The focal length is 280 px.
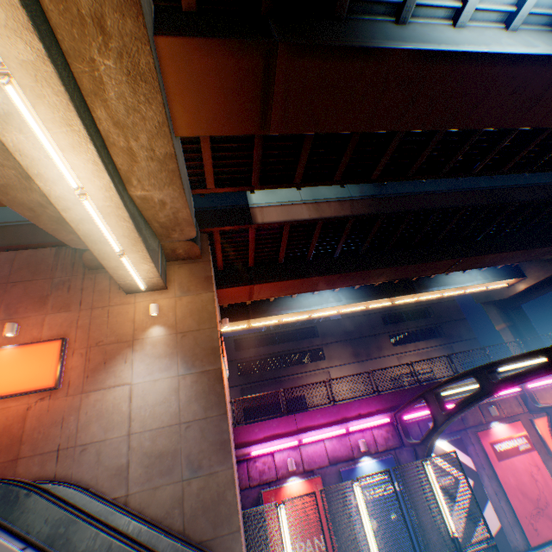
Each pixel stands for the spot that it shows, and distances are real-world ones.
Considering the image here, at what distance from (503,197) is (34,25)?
21.0m

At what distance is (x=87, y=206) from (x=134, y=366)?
18.5 feet

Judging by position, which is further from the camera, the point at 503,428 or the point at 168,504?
the point at 503,428

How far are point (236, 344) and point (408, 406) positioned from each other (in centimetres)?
2703

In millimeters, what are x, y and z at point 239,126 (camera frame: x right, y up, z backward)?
(-969, 3954, -7293)

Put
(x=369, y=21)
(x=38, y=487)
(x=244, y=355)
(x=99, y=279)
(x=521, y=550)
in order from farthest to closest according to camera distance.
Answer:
(x=244, y=355)
(x=521, y=550)
(x=99, y=279)
(x=369, y=21)
(x=38, y=487)

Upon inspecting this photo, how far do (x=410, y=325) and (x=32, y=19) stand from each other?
4328cm

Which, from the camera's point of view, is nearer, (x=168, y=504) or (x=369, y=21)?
(x=369, y=21)

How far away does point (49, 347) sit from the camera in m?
9.34

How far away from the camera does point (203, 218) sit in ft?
43.0

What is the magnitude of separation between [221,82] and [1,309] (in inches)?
431

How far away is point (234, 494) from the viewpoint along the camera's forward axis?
26.6 ft

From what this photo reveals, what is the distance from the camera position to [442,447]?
13094mm

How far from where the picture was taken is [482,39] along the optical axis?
7293 mm

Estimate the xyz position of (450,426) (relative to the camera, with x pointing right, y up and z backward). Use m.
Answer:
(8.66, -7.46, -13.69)

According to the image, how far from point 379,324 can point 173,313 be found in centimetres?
3413

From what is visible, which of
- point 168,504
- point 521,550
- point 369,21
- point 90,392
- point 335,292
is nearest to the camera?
point 369,21

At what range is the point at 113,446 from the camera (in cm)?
836

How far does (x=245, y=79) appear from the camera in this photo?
20.9ft

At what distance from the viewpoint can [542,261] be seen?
23.6 meters

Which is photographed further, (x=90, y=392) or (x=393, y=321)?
(x=393, y=321)

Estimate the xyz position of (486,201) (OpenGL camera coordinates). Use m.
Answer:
(12.18, 4.32, -16.00)

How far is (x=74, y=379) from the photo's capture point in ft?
29.9
